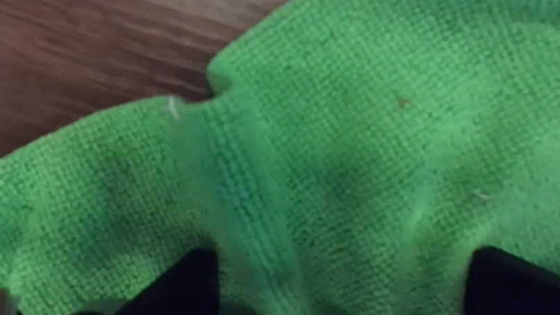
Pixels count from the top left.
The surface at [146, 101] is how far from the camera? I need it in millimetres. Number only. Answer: 142
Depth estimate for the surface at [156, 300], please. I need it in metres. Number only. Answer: 0.111
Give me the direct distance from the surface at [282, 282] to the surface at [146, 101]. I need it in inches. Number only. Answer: 2.5
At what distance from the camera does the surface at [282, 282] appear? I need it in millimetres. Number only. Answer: 142
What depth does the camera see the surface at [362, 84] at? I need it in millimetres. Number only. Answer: 140
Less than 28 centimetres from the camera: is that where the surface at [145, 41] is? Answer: Yes.
